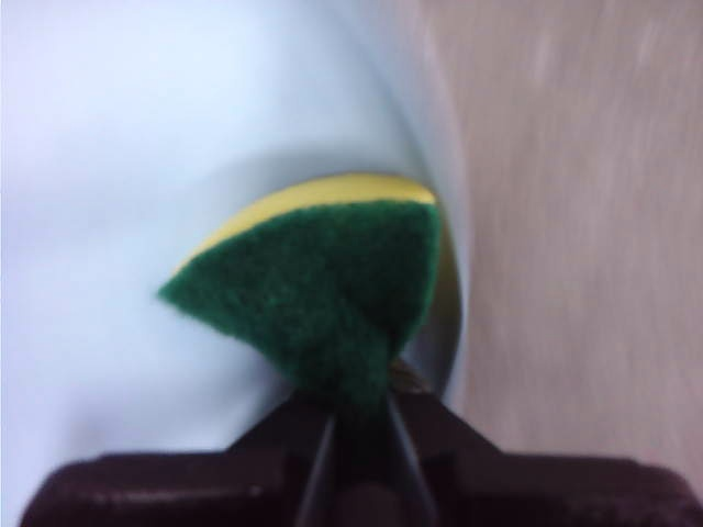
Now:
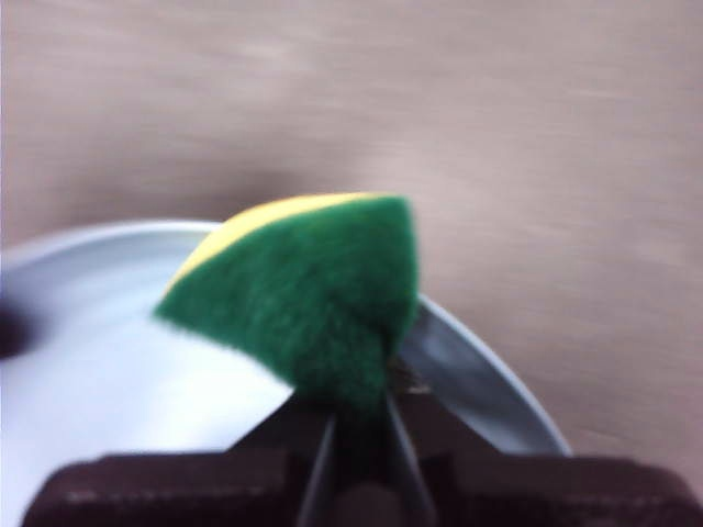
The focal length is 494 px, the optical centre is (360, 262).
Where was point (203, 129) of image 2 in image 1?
out of view
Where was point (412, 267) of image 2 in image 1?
moved
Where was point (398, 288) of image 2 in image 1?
moved
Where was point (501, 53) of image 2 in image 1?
out of view
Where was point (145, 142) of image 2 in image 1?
out of view
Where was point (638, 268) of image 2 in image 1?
[521, 100]
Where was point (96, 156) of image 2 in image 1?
out of view
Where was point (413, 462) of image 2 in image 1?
on the gripper
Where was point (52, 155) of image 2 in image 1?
out of view
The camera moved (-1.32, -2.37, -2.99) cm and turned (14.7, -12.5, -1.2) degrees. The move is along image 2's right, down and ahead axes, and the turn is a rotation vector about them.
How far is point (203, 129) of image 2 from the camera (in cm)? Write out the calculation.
Same point in image 1: out of view, so can't triangulate
Depth by eye ≈ 35.5 cm
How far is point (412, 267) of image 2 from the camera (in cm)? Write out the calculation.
Same point in image 1: it moved, so can't triangulate
Depth by eye ≈ 10.4 cm
